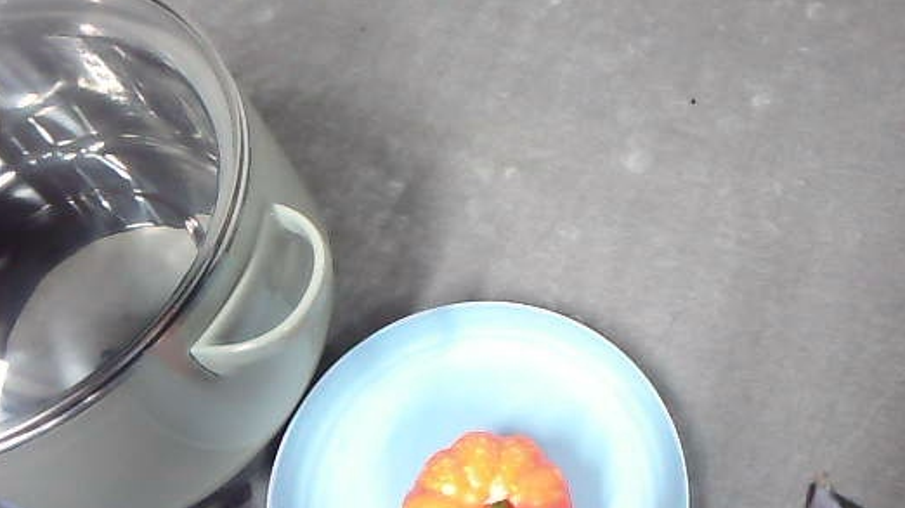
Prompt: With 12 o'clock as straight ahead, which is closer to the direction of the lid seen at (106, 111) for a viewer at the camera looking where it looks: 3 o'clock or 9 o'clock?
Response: 9 o'clock

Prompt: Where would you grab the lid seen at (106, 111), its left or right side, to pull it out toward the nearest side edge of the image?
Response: left

